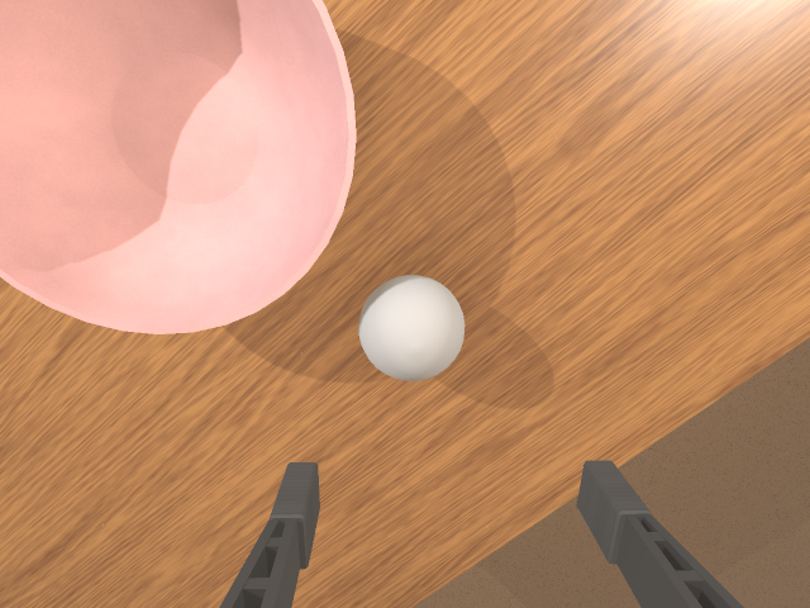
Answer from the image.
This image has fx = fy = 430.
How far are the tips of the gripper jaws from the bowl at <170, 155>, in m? about 0.205 meters
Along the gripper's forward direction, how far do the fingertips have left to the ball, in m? about 0.090 meters
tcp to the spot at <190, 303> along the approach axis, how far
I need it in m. about 0.100 meters
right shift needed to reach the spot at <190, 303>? no
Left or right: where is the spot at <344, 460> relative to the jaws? left
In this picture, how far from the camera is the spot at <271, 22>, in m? about 0.183 meters
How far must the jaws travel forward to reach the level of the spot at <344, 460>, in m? about 0.145 meters
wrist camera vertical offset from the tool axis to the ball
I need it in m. up by 0.011 meters
